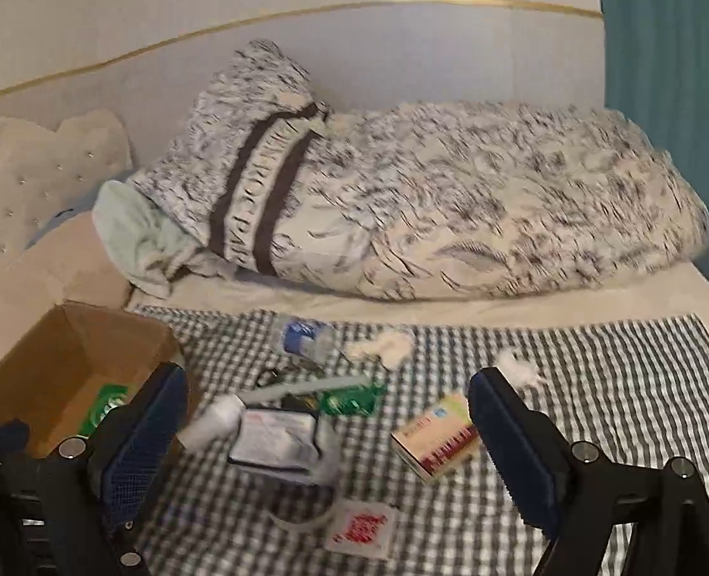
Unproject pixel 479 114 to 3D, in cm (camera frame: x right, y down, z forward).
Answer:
(29.0, -38.7, 79.2)

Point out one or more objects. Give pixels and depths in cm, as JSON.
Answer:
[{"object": "blue-rimmed packet", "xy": [274, 435], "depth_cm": 40.5}, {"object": "open cardboard box", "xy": [33, 375], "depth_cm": 40.0}]

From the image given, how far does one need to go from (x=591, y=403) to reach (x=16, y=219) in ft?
5.33

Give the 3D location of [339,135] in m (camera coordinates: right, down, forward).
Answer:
(-0.033, -0.367, 0.894)

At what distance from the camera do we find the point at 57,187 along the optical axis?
44.69 inches

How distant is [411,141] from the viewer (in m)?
0.74

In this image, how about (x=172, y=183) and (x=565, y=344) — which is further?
(x=172, y=183)

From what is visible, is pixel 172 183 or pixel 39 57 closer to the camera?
pixel 172 183

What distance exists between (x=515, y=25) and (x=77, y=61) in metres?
1.78

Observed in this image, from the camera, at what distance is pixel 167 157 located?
1.06 meters

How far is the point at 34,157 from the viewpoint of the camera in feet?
3.34

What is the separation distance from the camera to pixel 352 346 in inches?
21.79

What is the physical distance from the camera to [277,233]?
64.5cm

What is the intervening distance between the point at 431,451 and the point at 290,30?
1.33m

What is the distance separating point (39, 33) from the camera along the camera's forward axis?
0.95 metres

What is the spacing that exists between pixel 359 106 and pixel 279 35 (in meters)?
0.39

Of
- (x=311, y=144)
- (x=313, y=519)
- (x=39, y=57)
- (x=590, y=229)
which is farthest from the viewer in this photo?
(x=39, y=57)

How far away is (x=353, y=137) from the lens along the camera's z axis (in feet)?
2.77
